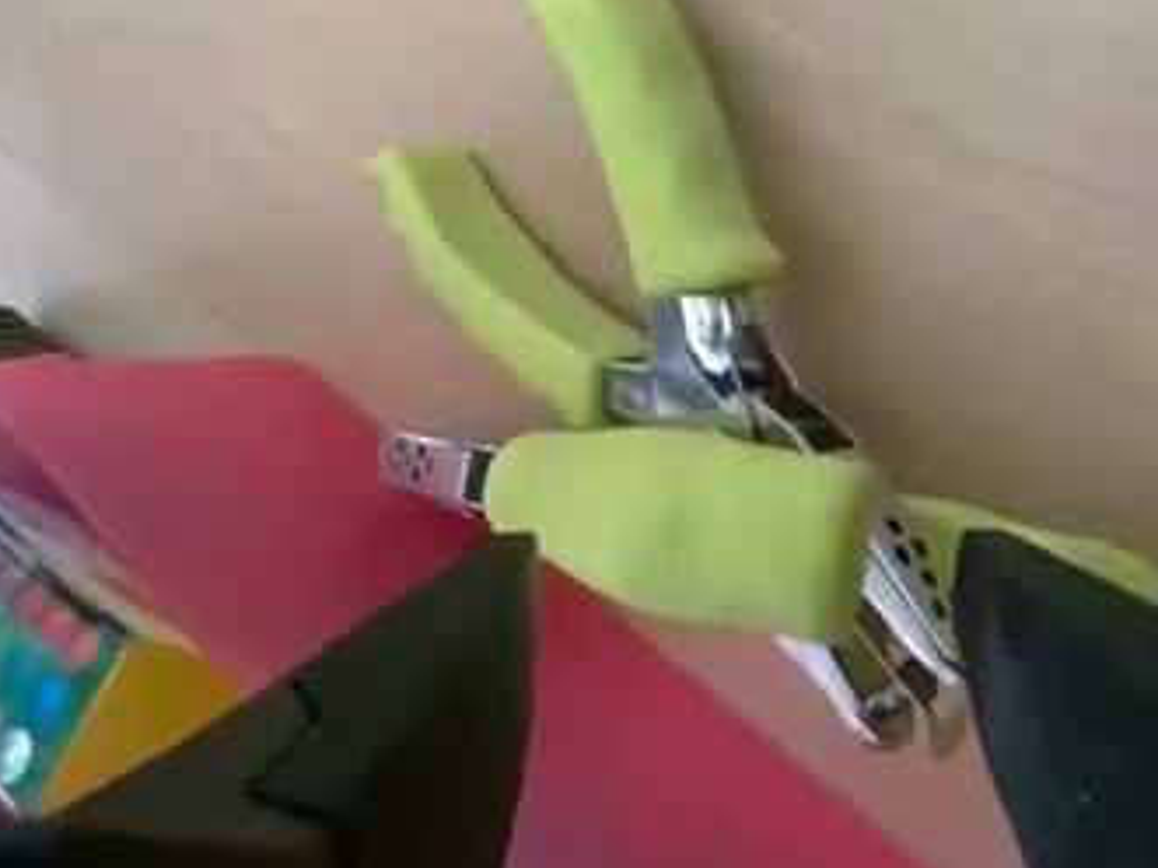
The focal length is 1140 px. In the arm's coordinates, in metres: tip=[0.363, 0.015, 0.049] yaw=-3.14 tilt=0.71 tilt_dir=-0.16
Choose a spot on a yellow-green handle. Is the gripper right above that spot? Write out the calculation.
Yellow-green handle: pixel (701, 250)
Spot straight below the gripper: (858, 530)
Error right in the image ≈ -0.037 m
Error up in the image ≈ 0.025 m
Image right, in the arm's axes = (cos(yaw), sin(yaw)) = (cos(-3.14), sin(-3.14)) = (-1.000, -0.002)
Image up, in the arm's axes = (-sin(yaw), cos(yaw)) = (0.002, -1.000)
Move = error right × image right + error up × image up = -0.037 × (-1.000, -0.002) + 0.025 × (0.002, -1.000) = (0.037, -0.025) m
New position = tip + move = (0.363, 0.015) + (0.037, -0.025) = (0.400, -0.010) m
Length of the move = √(0.037² + (-0.025)²) = 0.045 m
Lined up (within 0.02 m)? 0.045 ≥ 0.02, so no
